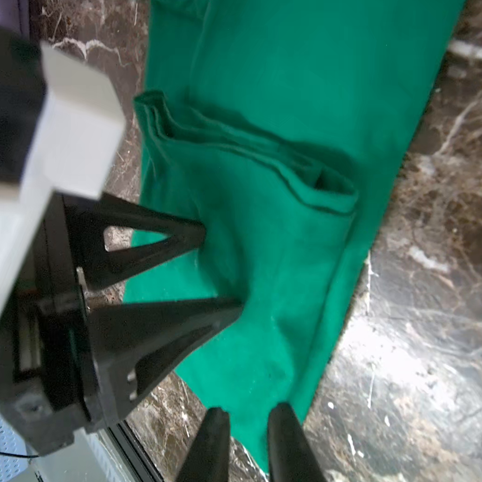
Operator: Where do I need to move, side to side and up and down, to be pointing at the green cloth at (x=294, y=57)? [m] Round it.
Robot: 0.02 meters right, then 0.09 meters up
Operator: How far does the hand have to reach forward to get level with the green cloth at (x=294, y=57)? [m] Round it.
Robot: 0.10 meters
